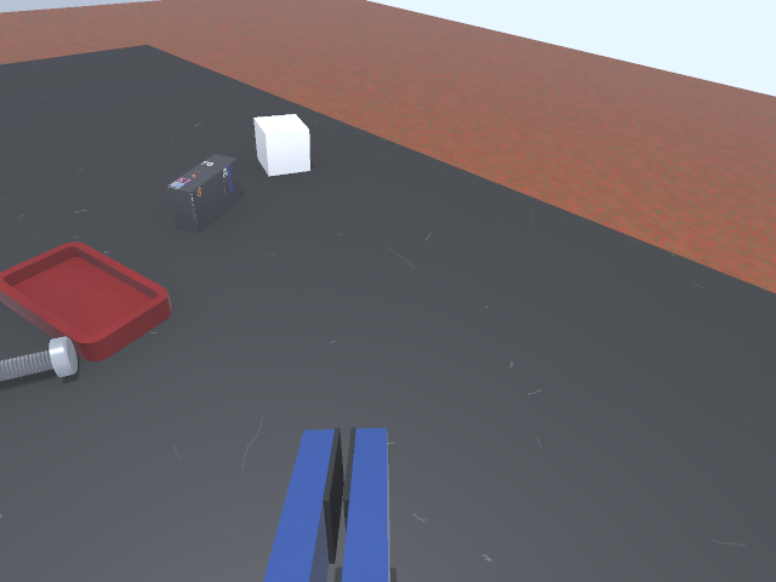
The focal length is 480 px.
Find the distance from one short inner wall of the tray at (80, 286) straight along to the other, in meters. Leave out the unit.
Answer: 0.080
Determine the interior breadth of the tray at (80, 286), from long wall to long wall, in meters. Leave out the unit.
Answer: 0.042
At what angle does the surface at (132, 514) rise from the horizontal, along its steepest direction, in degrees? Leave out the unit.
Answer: 0
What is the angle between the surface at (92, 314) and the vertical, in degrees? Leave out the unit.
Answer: 90
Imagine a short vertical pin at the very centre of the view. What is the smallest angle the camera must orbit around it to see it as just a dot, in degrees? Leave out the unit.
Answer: 51
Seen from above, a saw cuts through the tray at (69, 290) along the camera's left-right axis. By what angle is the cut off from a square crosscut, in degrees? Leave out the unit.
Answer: 63
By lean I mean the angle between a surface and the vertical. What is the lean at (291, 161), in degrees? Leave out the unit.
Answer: 0
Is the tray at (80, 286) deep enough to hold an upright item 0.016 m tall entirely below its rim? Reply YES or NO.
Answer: NO
